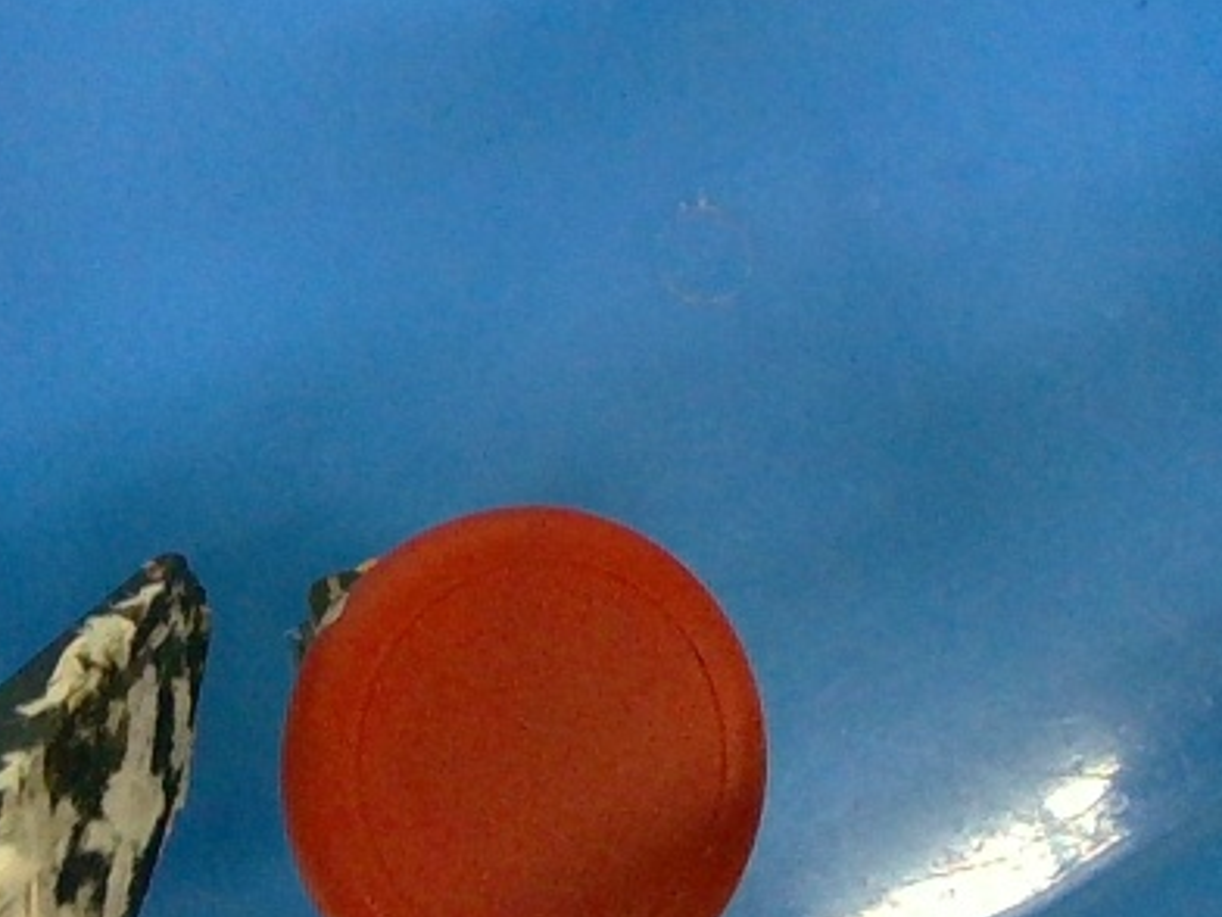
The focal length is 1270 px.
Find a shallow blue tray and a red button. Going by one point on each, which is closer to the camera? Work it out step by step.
Shallow blue tray: at (1067, 160), depth ≈ 22.0 cm
Red button: at (528, 759), depth ≈ 9.5 cm
Depths: 9.5 < 22.0
Closer to the camera: red button
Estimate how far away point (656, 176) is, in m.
0.20
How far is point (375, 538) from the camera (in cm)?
17.0
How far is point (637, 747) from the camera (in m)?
0.10
